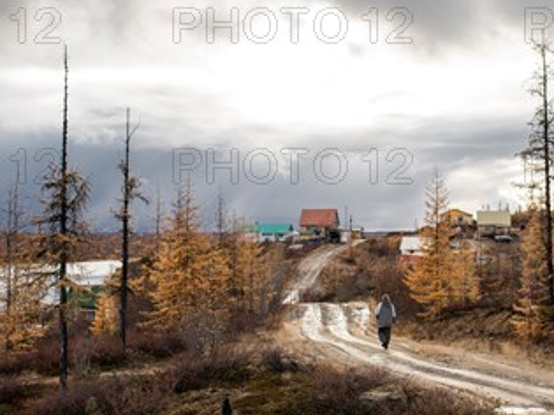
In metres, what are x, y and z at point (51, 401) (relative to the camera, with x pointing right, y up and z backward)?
(-6.73, -5.90, -18.57)

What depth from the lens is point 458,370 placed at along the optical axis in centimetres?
1940

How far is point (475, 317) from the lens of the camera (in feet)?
101

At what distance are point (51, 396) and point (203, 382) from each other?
4.89 m

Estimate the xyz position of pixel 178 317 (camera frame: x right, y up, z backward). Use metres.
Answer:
(-6.31, -7.24, -39.23)

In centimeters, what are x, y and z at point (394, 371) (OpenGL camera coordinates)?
(389, -543, -1890)

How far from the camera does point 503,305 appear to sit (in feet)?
98.9

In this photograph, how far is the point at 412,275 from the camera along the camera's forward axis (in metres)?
38.9

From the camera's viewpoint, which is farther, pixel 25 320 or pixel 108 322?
pixel 108 322

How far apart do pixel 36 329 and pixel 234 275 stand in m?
19.5

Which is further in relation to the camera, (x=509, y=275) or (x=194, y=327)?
(x=509, y=275)

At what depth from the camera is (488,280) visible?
230 feet

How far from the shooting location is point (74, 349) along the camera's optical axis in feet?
99.2

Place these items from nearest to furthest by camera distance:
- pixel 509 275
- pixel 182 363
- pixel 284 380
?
pixel 284 380
pixel 182 363
pixel 509 275

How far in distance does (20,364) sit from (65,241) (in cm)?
980

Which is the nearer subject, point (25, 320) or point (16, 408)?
point (16, 408)

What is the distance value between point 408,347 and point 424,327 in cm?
664

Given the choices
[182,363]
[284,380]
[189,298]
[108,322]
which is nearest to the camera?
[284,380]

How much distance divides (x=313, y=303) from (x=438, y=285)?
17663mm

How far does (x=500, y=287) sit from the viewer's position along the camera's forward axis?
66.5m

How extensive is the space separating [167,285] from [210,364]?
2085 cm

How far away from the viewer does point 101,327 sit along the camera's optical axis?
162 ft

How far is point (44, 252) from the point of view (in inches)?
886
